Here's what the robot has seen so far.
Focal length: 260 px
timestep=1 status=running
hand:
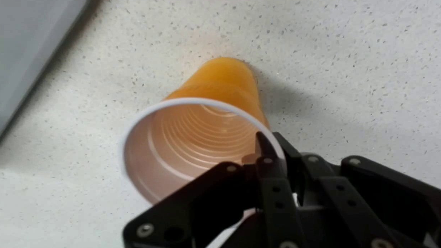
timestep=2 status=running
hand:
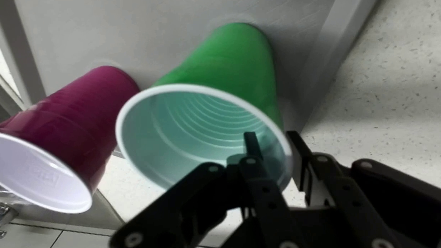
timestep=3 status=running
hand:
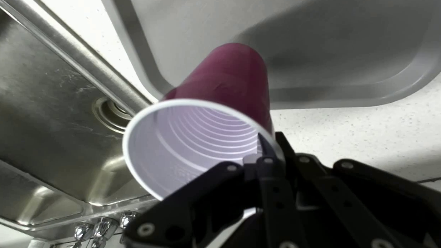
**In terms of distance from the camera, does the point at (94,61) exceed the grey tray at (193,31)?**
Yes.

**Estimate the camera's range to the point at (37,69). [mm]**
Approximately 499 millimetres.

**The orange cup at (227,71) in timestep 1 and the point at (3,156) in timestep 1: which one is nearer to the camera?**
The orange cup at (227,71) in timestep 1.

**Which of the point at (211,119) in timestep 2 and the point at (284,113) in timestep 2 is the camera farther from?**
The point at (284,113) in timestep 2.

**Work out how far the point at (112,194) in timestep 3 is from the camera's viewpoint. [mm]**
Approximately 642 millimetres.

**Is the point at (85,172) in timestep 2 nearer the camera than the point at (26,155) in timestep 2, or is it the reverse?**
The point at (85,172) in timestep 2.

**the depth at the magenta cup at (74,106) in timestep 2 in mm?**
Approximately 206 millimetres.

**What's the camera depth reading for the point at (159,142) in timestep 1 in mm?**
Approximately 182 millimetres.

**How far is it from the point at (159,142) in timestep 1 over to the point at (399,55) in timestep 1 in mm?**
Approximately 221 millimetres.

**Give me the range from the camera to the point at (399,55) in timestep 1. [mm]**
Approximately 231 millimetres.

